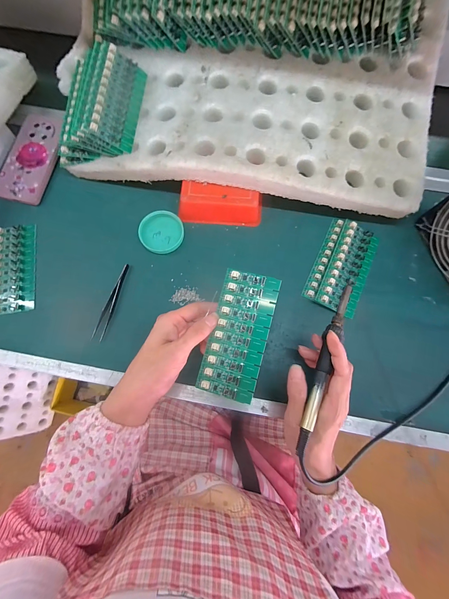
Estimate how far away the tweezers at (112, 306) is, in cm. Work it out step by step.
Edges: (126, 264), (94, 337)
True size across the view: about 11.4 cm
Size in pixels = sqrt((126 - 94)^2 + (337 - 264)^2) = 80 px
Focal length: about 250 px
Distance = focal length * true size / size in pixels = 250 * 11.4 / 80 = 35.6 cm
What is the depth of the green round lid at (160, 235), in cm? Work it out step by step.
Edges: (137, 232), (184, 232)
True size across the view: about 7.1 cm
Size in pixels = 184 - 137 = 47 px
Distance = focal length * true size / size in pixels = 250 * 7.1 / 47 = 37.8 cm
